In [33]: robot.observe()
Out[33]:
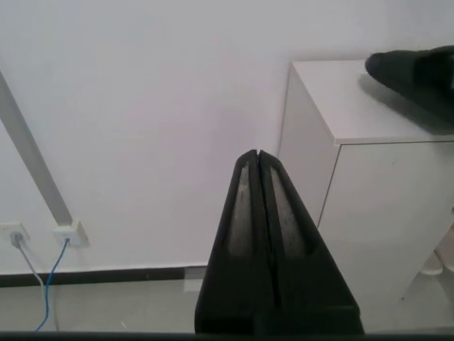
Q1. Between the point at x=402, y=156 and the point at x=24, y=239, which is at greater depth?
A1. the point at x=24, y=239

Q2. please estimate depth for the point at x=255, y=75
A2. 710 mm

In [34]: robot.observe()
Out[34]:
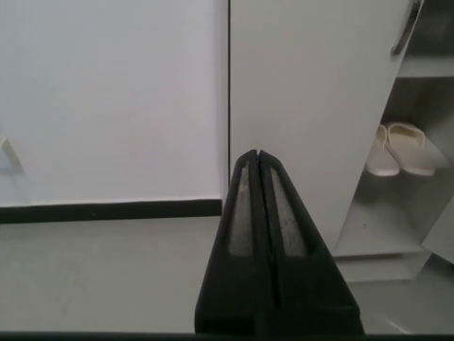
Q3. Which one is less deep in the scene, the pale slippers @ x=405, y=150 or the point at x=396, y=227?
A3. the pale slippers @ x=405, y=150

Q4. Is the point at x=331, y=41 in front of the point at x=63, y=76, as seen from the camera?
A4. yes

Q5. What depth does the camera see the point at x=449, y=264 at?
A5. 987 mm

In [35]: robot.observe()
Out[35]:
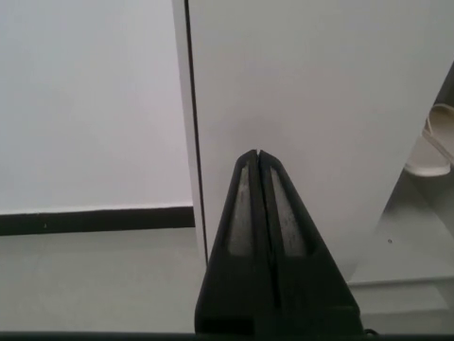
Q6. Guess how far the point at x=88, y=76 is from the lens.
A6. 621 mm

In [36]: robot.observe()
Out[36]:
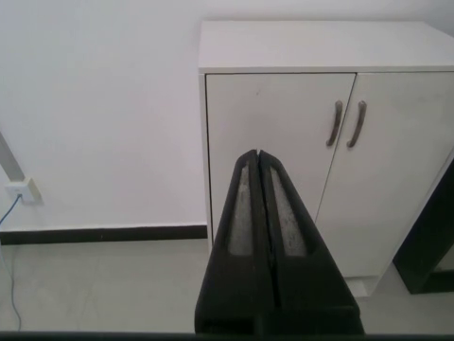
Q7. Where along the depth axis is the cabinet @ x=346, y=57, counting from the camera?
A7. 588 mm

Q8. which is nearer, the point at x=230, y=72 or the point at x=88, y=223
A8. the point at x=230, y=72

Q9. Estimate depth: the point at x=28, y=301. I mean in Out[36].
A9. 1133 mm

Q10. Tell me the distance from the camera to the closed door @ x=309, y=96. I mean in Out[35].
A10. 325 mm

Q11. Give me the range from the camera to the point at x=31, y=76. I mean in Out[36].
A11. 857 mm

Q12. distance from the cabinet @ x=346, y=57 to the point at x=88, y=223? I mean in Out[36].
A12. 1109 mm

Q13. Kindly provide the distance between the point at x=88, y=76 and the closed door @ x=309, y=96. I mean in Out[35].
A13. 478 mm

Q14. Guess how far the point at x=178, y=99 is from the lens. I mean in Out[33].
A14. 734 mm

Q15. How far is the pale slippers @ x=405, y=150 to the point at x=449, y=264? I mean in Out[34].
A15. 502 mm

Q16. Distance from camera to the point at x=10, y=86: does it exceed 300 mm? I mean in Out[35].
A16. yes

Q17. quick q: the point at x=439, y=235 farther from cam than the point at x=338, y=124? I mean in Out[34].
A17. yes

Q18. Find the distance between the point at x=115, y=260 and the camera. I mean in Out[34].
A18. 1004 mm

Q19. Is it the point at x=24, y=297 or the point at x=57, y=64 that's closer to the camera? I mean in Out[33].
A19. the point at x=57, y=64

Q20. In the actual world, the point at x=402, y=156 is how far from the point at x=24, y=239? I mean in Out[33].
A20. 1129 mm

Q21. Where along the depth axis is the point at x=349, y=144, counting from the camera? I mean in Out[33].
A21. 442 mm

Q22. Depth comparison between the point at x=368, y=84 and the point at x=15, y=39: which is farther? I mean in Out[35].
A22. the point at x=15, y=39

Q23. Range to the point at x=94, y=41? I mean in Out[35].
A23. 580 mm

